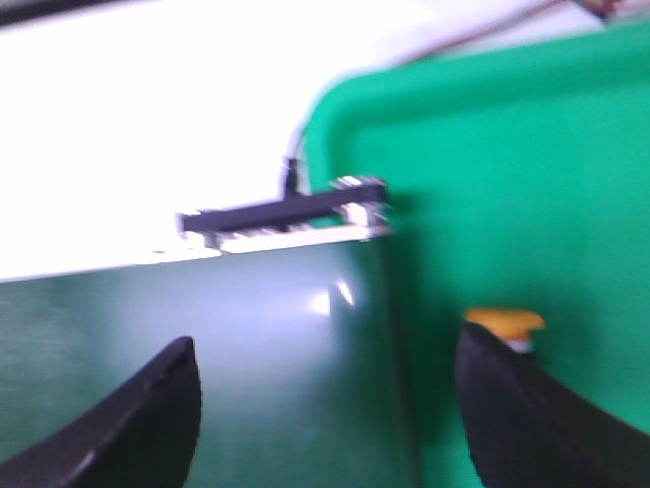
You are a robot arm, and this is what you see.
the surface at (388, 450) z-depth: 0.218 m
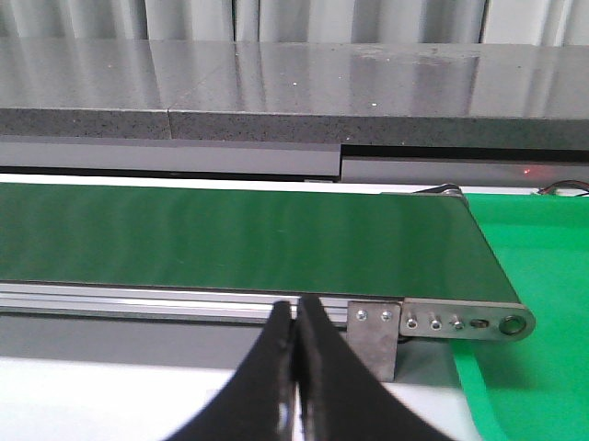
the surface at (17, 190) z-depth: 0.426 m
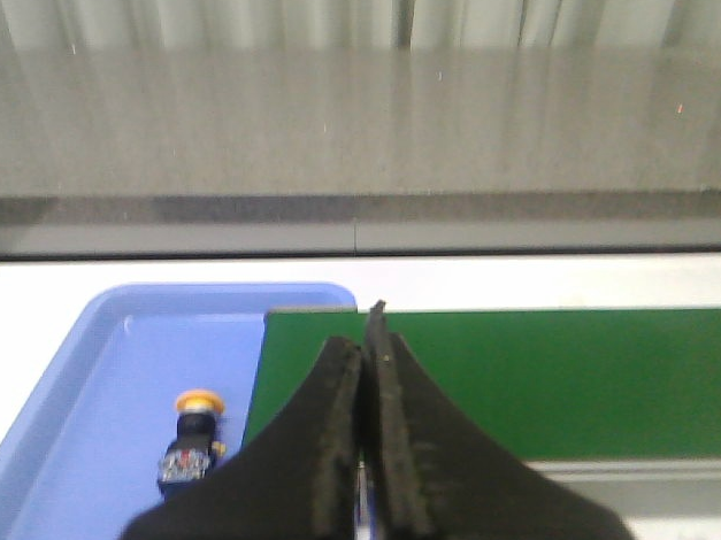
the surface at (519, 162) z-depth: 0.652 m
